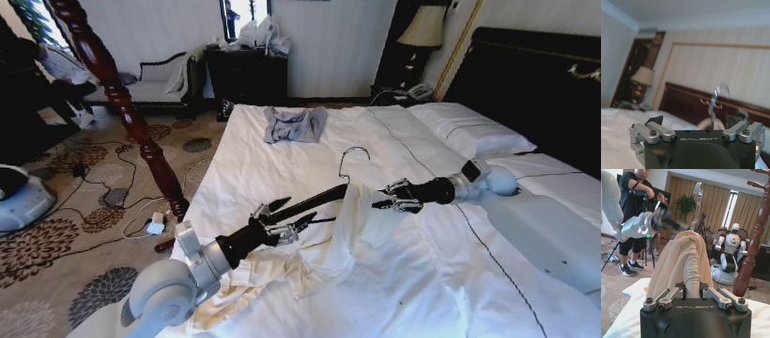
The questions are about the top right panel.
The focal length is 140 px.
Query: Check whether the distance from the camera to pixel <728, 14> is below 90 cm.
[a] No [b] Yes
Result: a
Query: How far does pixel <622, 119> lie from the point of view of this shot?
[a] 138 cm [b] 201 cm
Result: a
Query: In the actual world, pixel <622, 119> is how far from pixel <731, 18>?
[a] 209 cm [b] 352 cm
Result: a
